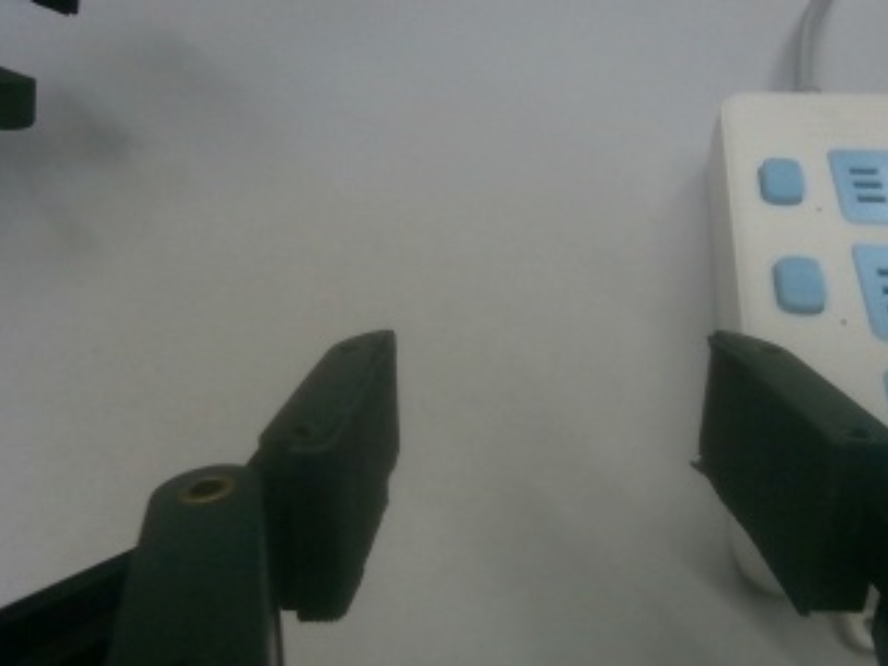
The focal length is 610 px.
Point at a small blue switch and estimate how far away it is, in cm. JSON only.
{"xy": [800, 284], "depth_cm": 16.0}
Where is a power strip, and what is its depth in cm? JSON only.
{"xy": [864, 278], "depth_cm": 16.1}
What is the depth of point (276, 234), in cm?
23.4
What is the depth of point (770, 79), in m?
0.27
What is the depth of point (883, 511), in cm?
7.0
